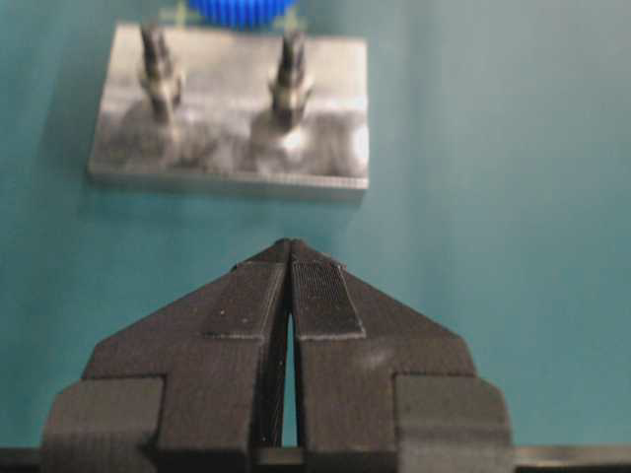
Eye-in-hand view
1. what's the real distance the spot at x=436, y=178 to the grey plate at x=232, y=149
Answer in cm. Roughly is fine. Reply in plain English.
That's roughly 12 cm.
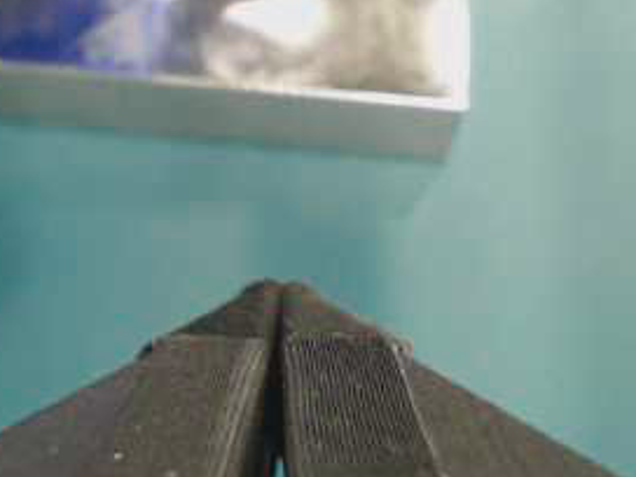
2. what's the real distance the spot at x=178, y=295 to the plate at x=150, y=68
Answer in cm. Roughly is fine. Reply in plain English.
That's roughly 5 cm.
